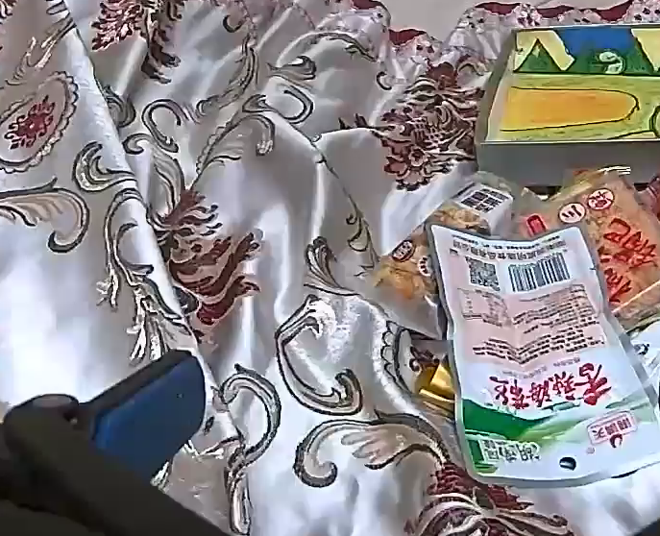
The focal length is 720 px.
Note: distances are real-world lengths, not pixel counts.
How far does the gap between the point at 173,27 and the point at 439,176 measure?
314 millimetres

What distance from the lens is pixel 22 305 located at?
31.8cm

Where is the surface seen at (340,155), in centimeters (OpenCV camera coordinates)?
(0.7, -7.6, 47.7)

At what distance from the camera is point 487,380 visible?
31.5cm

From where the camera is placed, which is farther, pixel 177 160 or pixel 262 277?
pixel 177 160

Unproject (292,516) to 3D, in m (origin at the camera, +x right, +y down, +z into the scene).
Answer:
(-0.017, 0.102, 0.280)

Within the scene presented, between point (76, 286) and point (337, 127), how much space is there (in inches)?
10.59

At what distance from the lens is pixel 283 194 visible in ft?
1.430

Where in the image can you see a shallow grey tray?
(595, 155)

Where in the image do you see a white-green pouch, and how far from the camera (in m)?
(538,350), 0.329 m

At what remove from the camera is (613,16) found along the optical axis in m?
0.684

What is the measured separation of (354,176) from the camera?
0.473 metres

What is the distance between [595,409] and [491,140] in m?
0.271

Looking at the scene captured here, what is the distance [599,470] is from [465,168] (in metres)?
0.281

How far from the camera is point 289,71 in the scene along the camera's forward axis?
1.817ft

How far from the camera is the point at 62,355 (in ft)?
0.999

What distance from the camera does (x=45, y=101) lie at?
42.3 centimetres

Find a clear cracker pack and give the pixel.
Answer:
(624, 249)

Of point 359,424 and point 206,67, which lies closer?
point 359,424

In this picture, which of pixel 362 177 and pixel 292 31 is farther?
pixel 292 31

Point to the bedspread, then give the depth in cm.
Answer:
(43, 191), 37.9 cm
